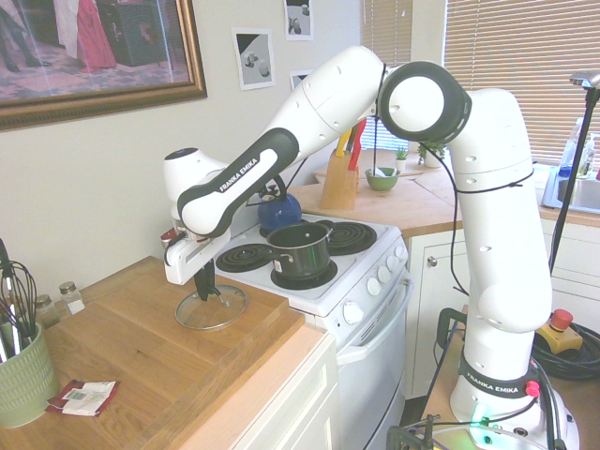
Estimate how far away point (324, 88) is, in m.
0.574
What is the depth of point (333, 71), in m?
0.569
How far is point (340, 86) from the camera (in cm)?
56.5
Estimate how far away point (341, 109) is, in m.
0.580
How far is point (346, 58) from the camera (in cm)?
56.2
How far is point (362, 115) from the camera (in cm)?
60.3
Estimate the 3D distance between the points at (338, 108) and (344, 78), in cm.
4.3
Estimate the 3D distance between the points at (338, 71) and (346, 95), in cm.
3.6
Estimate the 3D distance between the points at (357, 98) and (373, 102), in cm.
3.2
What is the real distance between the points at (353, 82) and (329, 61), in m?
0.060
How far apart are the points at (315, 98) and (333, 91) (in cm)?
3.0
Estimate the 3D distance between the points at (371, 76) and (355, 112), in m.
0.056
